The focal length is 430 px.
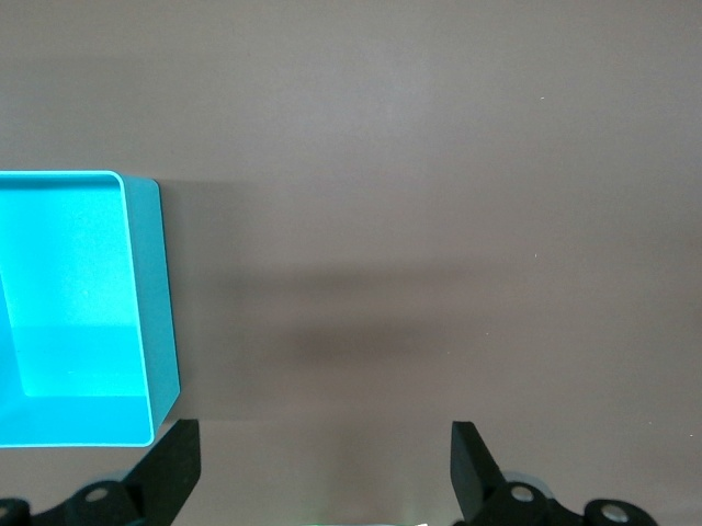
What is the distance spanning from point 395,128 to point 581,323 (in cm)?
35.7

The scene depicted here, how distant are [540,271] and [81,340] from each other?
0.618 m

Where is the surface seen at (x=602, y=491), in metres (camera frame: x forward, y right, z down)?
(0.628, 0.370, 0.334)

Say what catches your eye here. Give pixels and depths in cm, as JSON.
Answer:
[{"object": "bin", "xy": [155, 297], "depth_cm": 50.7}]

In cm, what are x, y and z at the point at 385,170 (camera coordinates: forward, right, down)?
(52.1, 3.8, -11.9)

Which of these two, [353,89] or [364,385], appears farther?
[364,385]

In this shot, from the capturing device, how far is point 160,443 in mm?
131

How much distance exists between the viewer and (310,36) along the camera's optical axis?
486 millimetres

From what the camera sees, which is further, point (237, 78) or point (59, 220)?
point (59, 220)

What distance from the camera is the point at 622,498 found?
630 millimetres

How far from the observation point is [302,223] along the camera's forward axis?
0.535m

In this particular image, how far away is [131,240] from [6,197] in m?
0.227

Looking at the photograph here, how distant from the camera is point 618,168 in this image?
0.519 m

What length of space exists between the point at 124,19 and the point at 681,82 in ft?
2.136

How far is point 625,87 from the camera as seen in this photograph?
497 mm

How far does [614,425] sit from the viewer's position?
23.70 inches

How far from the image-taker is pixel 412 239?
0.540 m
